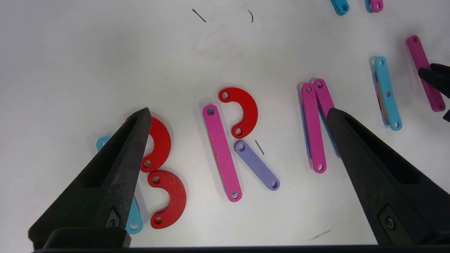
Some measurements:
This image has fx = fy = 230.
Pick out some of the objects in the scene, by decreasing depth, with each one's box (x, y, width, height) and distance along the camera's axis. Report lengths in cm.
magenta plastic strip: [406, 35, 39, 77]; 36.6 cm
light blue plastic strip: [375, 57, 27, 74]; 35.5 cm
magenta plastic strip: [313, 79, 21, 39]; 32.4 cm
magenta plastic strip: [301, 83, 26, 91]; 31.8 cm
purple plastic strip: [234, 141, 46, 50]; 30.6 cm
red curved plastic piece: [218, 87, 40, 52]; 30.6 cm
magenta plastic strip: [202, 104, 40, 98]; 28.8 cm
red curved plastic piece: [148, 170, 39, 59]; 27.7 cm
red curved plastic piece: [141, 117, 30, 56]; 27.5 cm
light blue plastic strip: [96, 136, 47, 98]; 26.8 cm

